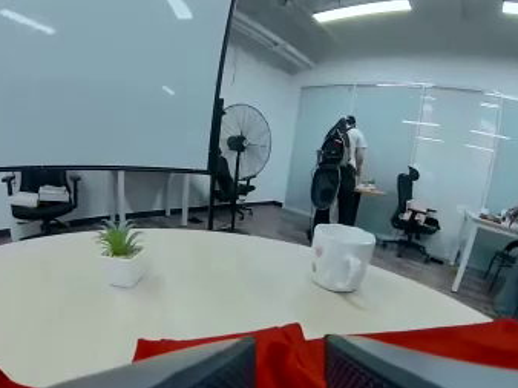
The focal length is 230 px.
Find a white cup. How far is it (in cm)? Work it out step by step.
Location: (340, 249)
Edges: (313, 256), (370, 259)
Size in pixels = √((370 - 313)² + (259 - 256)²) = 57 px
Actual size ≈ 8.4 cm
Distance from the camera = focal length × actual size / size in pixels = 230 × 8.4 / 57 = 33.9 cm
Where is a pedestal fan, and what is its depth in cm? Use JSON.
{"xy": [245, 135], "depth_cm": 231.4}
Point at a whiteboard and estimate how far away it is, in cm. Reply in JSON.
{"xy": [126, 80], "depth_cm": 68.9}
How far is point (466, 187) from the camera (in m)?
2.587
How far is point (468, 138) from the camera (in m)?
2.491
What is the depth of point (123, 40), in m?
0.625
